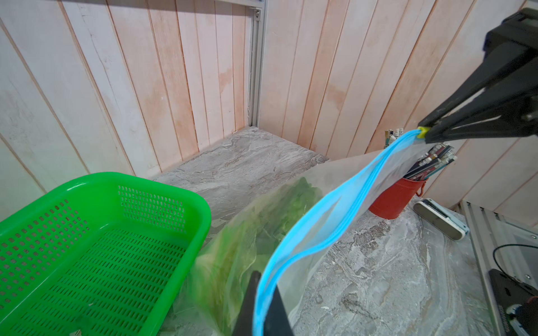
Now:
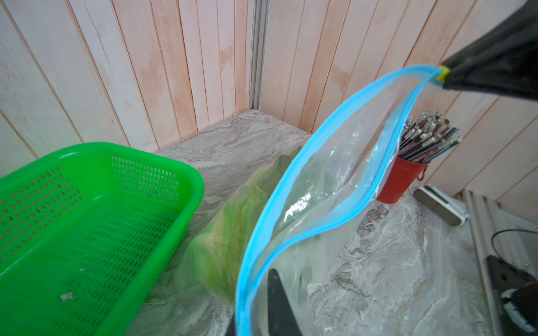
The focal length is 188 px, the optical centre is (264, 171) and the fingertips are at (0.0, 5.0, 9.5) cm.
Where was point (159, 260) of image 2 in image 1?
[172, 292]
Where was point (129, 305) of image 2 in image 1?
out of view
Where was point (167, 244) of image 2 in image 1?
[179, 275]
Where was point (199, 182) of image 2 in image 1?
[206, 209]
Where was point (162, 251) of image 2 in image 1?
[174, 283]
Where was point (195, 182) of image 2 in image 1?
[202, 210]
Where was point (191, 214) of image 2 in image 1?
[200, 243]
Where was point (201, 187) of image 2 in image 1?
[208, 215]
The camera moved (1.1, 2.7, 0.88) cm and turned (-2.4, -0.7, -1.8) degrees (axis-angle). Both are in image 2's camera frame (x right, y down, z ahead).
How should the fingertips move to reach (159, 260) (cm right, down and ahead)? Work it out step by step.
Match in image 1: (172, 292)
Lens distortion: small, but non-square pixels can throw off triangulation
Estimated depth ≈ 21.5 cm
Right of the camera ≈ -11.9 cm
Down from the camera ≈ 9.5 cm
Offset = (right, down, depth) - fingertips = (-11.9, 9.5, 21.5) - (0.0, 5.0, 9.5) = (-11.9, 4.5, 12.0) cm
Is that point where the fingertips would close? no
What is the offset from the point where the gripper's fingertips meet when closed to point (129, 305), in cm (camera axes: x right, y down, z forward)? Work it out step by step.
Match in image 1: out of view, so can't triangulate
Estimated depth ≈ 18.5 cm
Right of the camera ≈ -13.3 cm
Down from the camera ≈ 12.4 cm
Offset = (right, down, depth) - fingertips = (-13.3, 12.4, 18.5) - (0.0, 5.0, 9.5) = (-13.3, 7.4, 9.0) cm
Is that point where the fingertips would close? no
